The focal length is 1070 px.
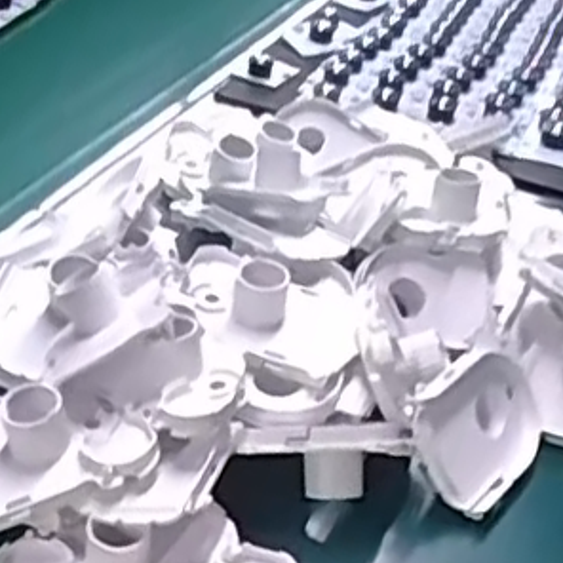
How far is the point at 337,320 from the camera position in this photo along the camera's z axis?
1.813 feet

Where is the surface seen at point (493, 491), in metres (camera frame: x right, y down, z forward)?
(0.104, 0.104, 0.537)

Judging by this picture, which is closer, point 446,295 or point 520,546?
point 520,546

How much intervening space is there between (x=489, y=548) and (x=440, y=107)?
1.385 feet

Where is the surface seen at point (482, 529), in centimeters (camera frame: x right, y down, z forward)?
(9.6, 11.9, 52.0)

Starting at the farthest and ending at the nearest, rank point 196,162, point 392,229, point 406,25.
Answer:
point 406,25, point 196,162, point 392,229

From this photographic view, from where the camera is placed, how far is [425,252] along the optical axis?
626 millimetres

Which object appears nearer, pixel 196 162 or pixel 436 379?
pixel 436 379

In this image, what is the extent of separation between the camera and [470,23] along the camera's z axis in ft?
3.248

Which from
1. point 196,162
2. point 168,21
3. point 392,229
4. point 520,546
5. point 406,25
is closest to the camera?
point 520,546

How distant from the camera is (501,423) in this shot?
1.817 ft

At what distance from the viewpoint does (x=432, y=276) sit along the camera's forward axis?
63.1 cm

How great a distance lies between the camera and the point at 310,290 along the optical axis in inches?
22.59

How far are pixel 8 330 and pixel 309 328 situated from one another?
15.6 centimetres

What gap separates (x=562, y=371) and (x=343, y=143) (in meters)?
0.249

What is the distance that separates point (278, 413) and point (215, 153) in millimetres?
220

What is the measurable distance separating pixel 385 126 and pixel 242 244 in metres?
0.255

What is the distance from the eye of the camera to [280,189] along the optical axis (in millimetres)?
650

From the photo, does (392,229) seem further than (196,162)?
No

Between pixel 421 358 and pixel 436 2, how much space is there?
591 millimetres

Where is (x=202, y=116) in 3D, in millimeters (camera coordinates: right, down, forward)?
(-62, -128, 849)

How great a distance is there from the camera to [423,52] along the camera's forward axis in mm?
921

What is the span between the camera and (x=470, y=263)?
639 millimetres
